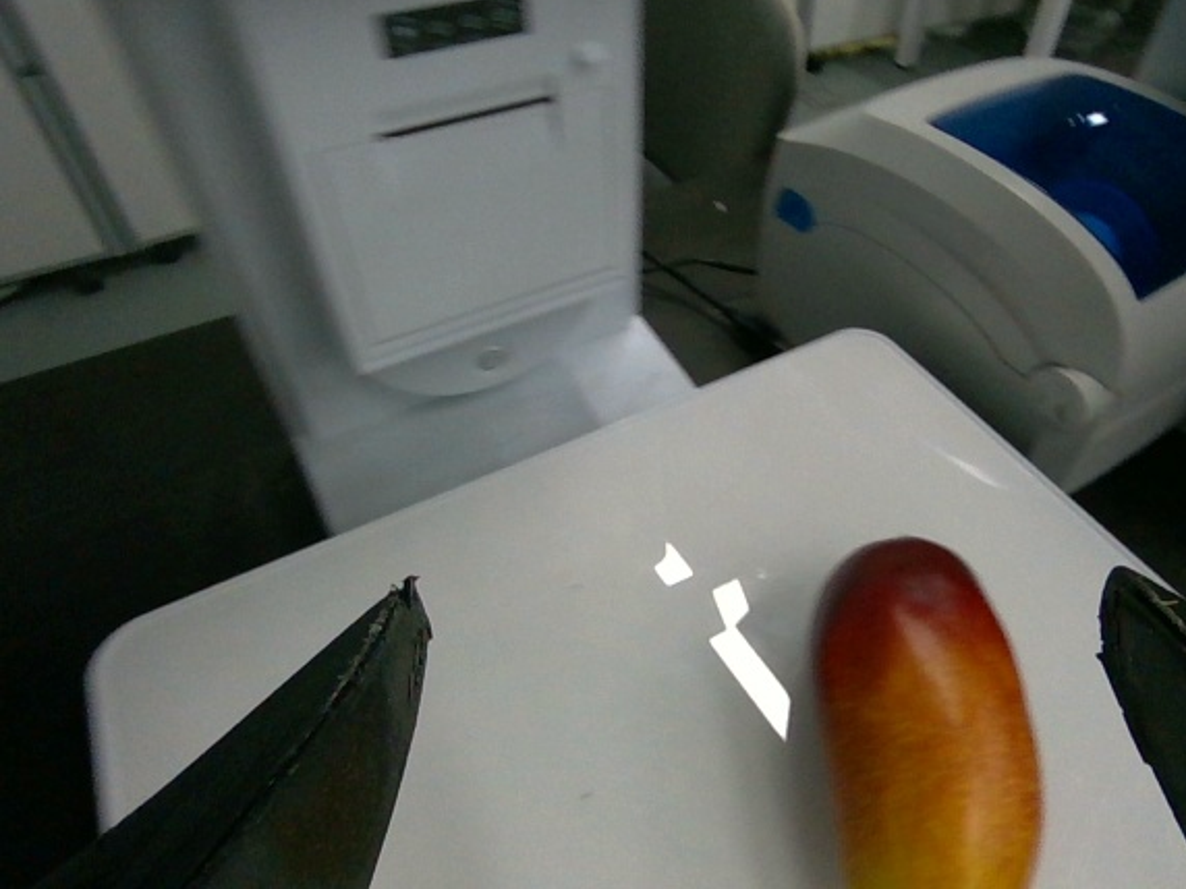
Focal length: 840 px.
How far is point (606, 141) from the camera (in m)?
0.32
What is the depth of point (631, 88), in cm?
31.3
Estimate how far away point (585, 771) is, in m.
0.27
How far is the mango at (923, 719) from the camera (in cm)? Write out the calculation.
Physical span ≈ 5.6 cm
Edge pixels: (824, 734), (1025, 704)
Span in the image = √((1025 − 824)² + (734 − 704)²) = 203 px
Depth = focal length × physical span / span in the image = 840 × 5.6 / 203 = 23.2 cm
